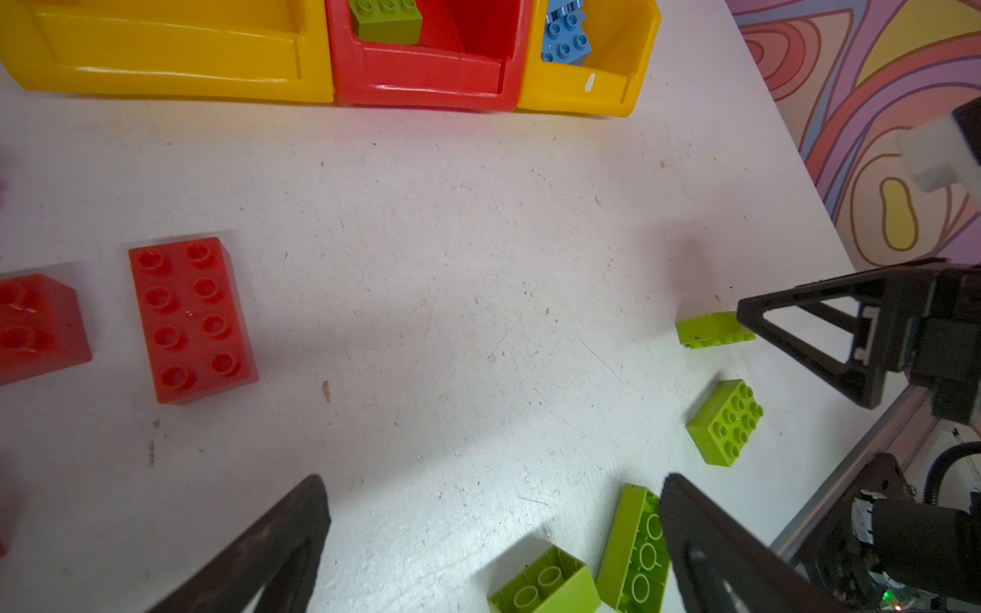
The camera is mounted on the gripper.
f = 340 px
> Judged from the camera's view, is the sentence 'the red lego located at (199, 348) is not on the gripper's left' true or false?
false
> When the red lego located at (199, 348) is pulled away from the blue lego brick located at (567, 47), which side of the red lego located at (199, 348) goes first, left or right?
left
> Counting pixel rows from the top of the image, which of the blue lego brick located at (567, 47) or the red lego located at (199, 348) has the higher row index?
the red lego
